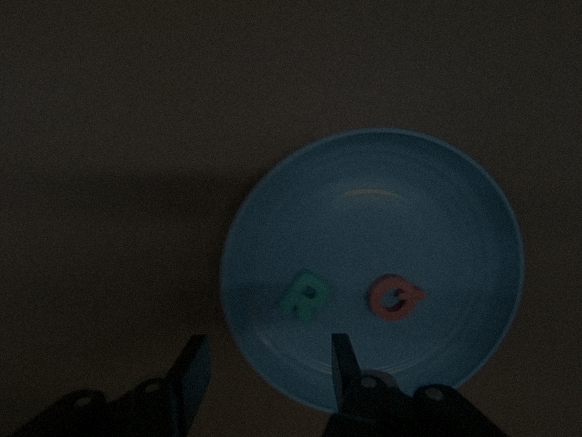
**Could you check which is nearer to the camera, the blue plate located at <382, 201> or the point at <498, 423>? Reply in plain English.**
The blue plate located at <382, 201>, by the look of it.

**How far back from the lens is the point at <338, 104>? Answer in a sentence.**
That's 229 mm.

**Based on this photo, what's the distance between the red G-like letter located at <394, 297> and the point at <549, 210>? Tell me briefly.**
roughly 126 mm

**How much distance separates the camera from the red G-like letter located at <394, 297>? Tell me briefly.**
About 249 mm.

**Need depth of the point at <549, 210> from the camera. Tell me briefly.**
About 246 mm.

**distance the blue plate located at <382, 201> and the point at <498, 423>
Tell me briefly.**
Straight line: 207 mm.

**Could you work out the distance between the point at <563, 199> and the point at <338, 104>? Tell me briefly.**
172 mm

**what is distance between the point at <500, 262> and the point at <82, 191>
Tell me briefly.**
~285 mm

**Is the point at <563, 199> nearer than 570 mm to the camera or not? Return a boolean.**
True

